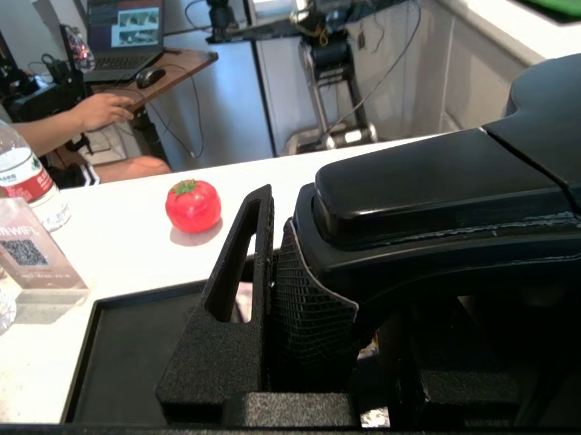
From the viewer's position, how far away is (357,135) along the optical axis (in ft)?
4.900

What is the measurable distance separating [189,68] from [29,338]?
106.1cm

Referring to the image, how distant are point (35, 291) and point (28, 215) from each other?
149 mm

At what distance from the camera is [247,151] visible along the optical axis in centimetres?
213.6

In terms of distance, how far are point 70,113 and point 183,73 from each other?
424 millimetres

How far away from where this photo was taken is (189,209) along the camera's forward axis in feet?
1.711

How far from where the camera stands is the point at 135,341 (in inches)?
17.08

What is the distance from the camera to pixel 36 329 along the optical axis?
0.468 metres

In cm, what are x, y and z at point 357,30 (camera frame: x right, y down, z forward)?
(29.9, -83.3, 175.5)

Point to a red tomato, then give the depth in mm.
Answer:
(192,205), 522 mm

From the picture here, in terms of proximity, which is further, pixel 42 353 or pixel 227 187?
pixel 227 187

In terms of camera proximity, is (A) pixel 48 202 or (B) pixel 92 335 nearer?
(B) pixel 92 335

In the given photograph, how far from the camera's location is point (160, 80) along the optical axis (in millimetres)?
1246

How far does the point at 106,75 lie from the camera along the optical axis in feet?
4.172

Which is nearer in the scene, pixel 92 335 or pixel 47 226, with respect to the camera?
pixel 92 335

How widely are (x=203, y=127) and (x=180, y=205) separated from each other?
157.3 centimetres

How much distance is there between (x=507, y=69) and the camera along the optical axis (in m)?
1.087

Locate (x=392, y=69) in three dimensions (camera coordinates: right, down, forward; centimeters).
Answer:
(48.3, -70.5, 187.5)
